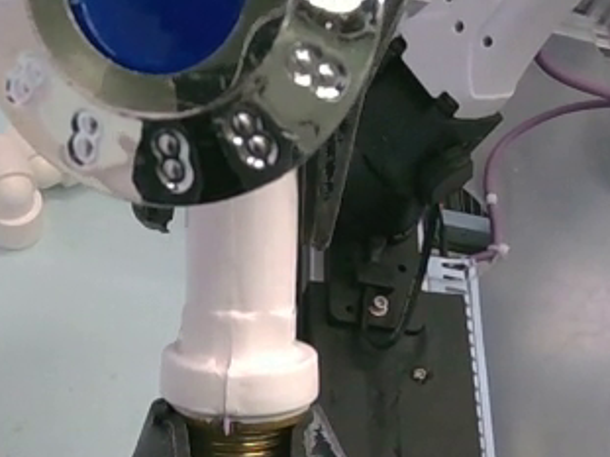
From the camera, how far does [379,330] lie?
52.2 centimetres

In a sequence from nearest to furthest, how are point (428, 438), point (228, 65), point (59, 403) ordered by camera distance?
point (228, 65) → point (59, 403) → point (428, 438)

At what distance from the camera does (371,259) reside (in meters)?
0.545

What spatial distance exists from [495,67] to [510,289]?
0.206 metres

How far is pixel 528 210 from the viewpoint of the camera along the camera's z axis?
64.1 centimetres

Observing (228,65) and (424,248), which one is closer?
(228,65)

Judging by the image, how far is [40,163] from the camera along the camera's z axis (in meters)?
0.498

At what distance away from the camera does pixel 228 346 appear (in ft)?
0.396

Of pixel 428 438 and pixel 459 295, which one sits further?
pixel 459 295

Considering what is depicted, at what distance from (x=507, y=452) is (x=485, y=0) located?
0.935 feet

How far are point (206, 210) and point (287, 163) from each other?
1.9cm

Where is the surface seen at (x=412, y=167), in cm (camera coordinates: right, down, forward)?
(6.6, -3.6, 48.8)

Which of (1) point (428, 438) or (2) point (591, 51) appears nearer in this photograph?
(1) point (428, 438)

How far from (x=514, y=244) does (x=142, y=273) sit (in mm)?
294

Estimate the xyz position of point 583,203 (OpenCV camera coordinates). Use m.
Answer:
(0.233, -0.020, 0.664)

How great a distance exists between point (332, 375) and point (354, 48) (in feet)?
1.358

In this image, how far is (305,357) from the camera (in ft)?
0.413

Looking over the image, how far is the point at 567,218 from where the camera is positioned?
2.126 ft

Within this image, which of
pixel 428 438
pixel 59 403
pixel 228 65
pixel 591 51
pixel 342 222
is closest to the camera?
pixel 228 65

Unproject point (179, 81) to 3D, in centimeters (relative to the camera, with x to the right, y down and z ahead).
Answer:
(-1.7, -1.9, 10.5)

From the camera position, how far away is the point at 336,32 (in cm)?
10.5

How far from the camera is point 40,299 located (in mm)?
478

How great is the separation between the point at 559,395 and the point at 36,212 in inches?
15.04
